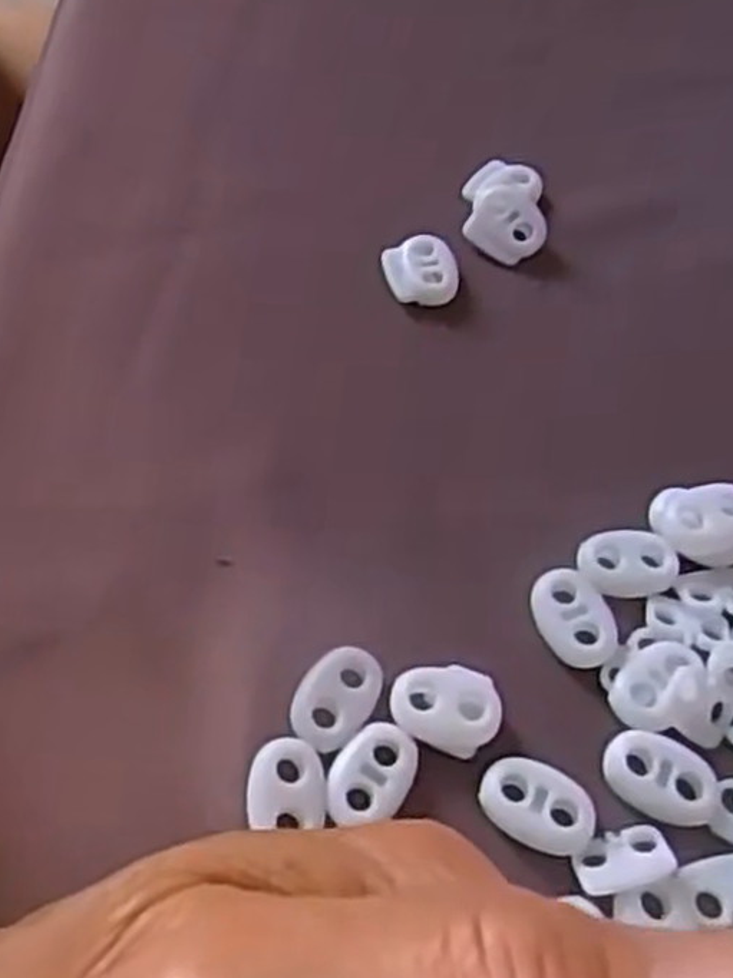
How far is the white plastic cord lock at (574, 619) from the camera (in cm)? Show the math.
Endpoints: (542, 575), (605, 664)
True span ≈ 2.4 cm
Apparent span = √((605 - 542)² + (664 - 575)²) = 109 px
Focal length ≈ 1070 px
Distance = focal length · true span / apparent span = 1070 · 2.4 / 109 = 23.6 cm
